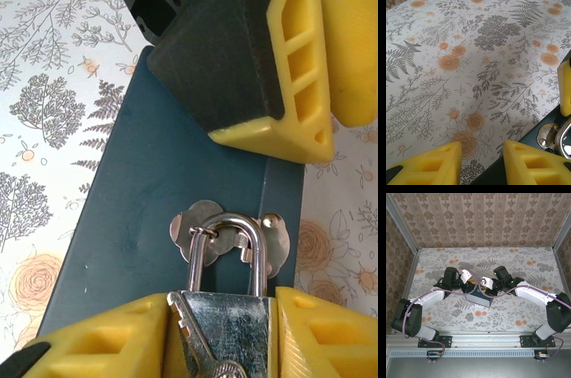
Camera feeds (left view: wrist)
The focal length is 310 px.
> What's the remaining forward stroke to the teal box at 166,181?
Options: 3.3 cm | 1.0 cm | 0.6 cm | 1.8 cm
3.3 cm
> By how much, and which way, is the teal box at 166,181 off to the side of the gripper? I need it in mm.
left: 19 mm
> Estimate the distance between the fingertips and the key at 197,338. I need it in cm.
1.7 cm
